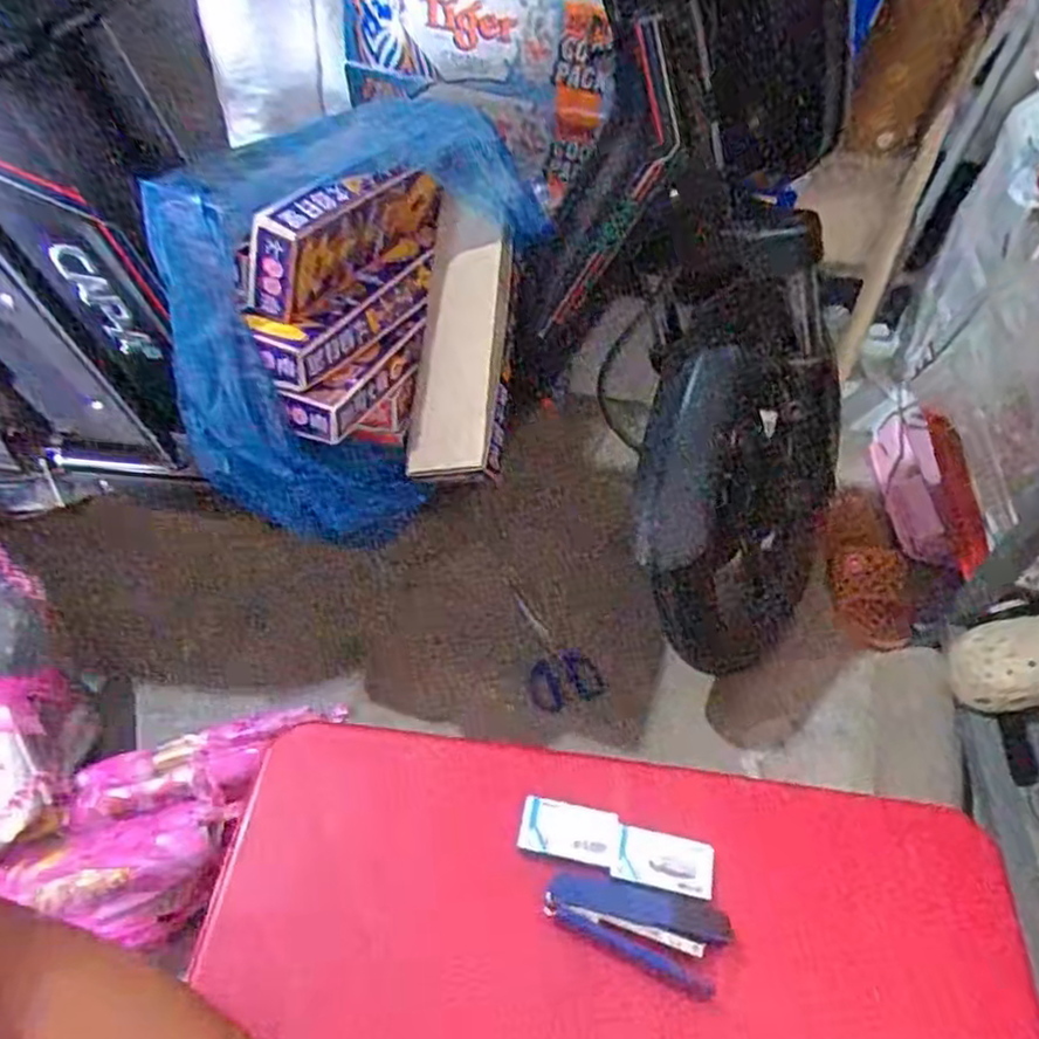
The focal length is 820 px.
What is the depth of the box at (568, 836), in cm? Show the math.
Edges: (519, 822), (619, 842)
Physical size ≈ 5.7 cm
Size in the image = √((619 − 519)² + (842 − 822)²) = 102 px
Distance from the camera = focal length × physical size / size in the image = 820 × 5.7 / 102 = 45.8 cm
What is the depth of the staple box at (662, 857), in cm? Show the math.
Edges: (616, 850), (714, 873)
Physical size ≈ 5.5 cm
Size in the image = √((714 − 616)² + (873 − 850)²) = 101 px
Distance from the camera = focal length × physical size / size in the image = 820 × 5.5 / 101 = 44.7 cm
